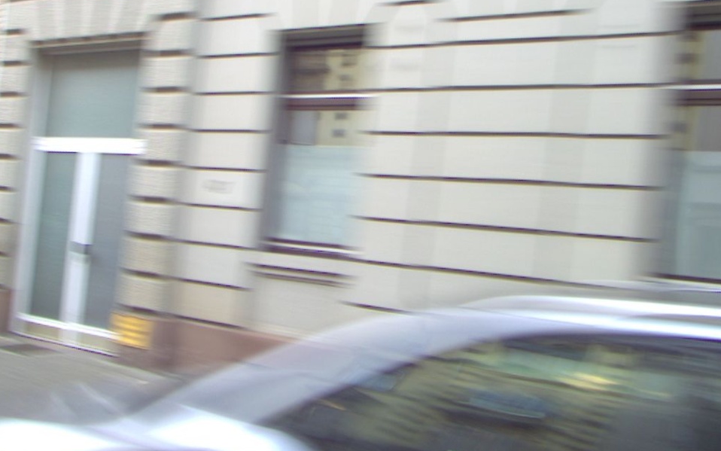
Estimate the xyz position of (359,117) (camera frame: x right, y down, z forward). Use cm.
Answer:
(-3, -103, 758)

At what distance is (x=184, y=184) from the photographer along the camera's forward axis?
7593 millimetres

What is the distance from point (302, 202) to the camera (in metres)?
7.35

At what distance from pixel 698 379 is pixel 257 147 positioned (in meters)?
6.08

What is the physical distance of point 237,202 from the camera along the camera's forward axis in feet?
23.9

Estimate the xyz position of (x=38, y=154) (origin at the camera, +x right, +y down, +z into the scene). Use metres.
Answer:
(-3.92, -0.84, 8.78)

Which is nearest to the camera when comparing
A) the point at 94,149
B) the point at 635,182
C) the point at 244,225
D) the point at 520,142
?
the point at 635,182

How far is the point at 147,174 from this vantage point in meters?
7.61

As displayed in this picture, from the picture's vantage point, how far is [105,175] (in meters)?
8.25

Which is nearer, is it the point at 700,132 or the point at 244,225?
the point at 700,132

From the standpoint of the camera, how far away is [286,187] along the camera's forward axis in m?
7.41

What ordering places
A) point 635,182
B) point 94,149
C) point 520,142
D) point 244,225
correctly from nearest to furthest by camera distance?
1. point 635,182
2. point 520,142
3. point 244,225
4. point 94,149

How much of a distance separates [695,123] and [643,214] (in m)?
1.11

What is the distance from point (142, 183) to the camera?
7626mm

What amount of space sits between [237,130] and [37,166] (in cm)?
305

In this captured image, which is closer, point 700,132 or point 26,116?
point 700,132

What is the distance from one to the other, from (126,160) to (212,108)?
4.33 feet

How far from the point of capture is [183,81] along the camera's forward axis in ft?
24.8

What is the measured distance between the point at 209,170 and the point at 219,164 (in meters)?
0.14

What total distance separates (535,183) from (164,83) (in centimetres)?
392

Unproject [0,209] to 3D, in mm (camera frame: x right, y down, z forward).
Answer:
(-4326, -186, 8576)

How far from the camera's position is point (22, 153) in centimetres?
866

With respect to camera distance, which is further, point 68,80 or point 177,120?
point 68,80
